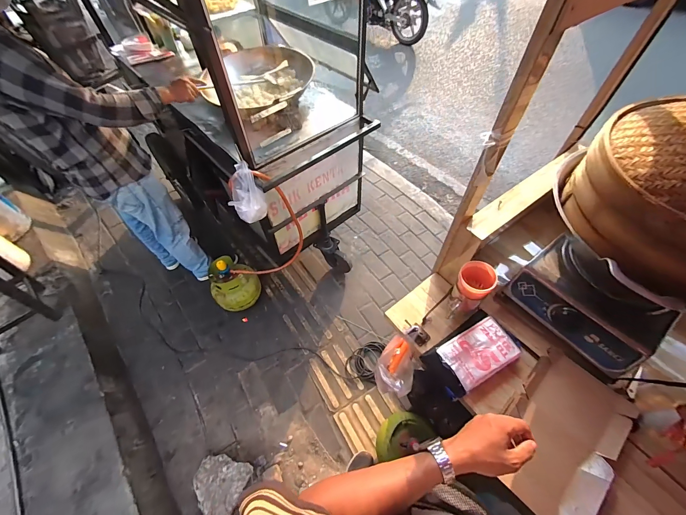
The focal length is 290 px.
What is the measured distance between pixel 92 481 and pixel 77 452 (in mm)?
126

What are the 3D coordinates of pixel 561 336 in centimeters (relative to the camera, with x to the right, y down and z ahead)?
(49.1, 17.6, 65.0)

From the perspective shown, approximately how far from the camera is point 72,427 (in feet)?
3.621

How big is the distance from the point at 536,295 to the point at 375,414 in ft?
3.110

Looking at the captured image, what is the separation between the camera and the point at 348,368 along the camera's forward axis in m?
1.431

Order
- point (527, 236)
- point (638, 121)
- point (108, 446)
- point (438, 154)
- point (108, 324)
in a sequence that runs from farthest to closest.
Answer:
point (438, 154), point (108, 324), point (108, 446), point (527, 236), point (638, 121)

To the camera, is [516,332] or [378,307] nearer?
[516,332]

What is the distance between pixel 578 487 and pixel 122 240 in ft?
7.587

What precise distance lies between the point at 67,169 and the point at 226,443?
1.250 metres

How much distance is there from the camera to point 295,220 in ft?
4.297

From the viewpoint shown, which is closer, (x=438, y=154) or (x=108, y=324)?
(x=108, y=324)

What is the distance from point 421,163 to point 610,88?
1852mm

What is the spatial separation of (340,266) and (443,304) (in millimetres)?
982

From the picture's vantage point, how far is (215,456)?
3.921 feet

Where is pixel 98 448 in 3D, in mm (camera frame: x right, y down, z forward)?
(-922, 720, 1092)

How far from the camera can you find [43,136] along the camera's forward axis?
0.916 metres

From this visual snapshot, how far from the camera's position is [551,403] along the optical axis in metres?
0.599

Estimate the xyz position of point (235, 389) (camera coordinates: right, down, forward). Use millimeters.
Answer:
(-524, 641, 1411)

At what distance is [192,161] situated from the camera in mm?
1539

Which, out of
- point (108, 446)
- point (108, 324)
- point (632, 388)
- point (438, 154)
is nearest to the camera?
point (632, 388)

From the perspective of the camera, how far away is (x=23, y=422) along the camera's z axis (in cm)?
112.1

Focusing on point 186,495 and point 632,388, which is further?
point 186,495

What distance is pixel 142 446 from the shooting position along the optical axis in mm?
1170
